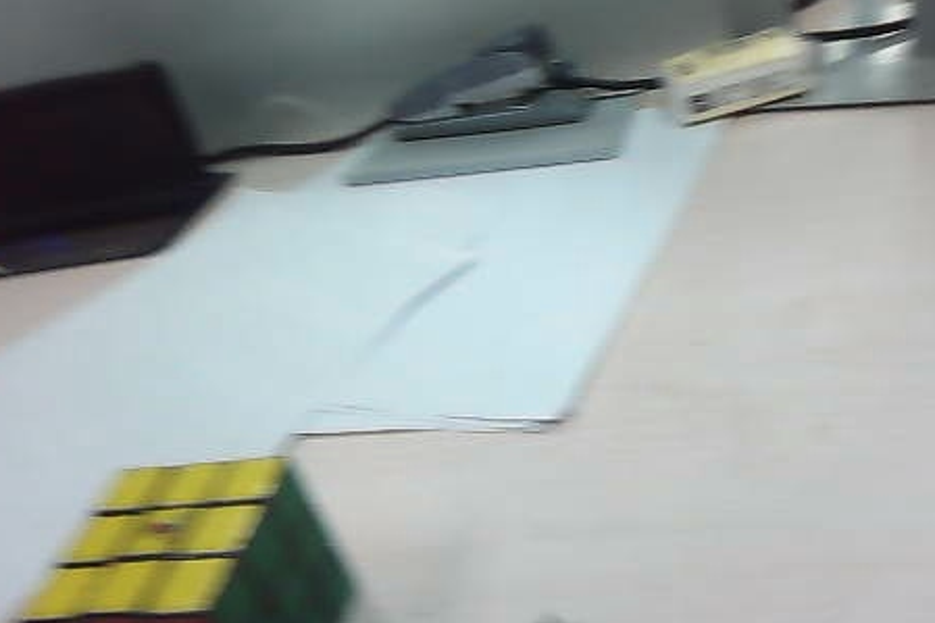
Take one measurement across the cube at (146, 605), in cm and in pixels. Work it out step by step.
Physical size ≈ 8.7 cm
Edges: (28, 605), (346, 605)
Size in the image = 346 - 28 = 318 px
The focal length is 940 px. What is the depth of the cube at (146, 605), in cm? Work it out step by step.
Distance = focal length · physical size / size in the image = 940 · 8.7 / 318 = 25.7 cm
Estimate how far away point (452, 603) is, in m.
0.292
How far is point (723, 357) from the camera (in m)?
0.365
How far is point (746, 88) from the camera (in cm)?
54.7
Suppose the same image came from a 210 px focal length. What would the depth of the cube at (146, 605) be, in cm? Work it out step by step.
Distance = focal length · physical size / size in the image = 210 · 8.7 / 318 = 5.7 cm
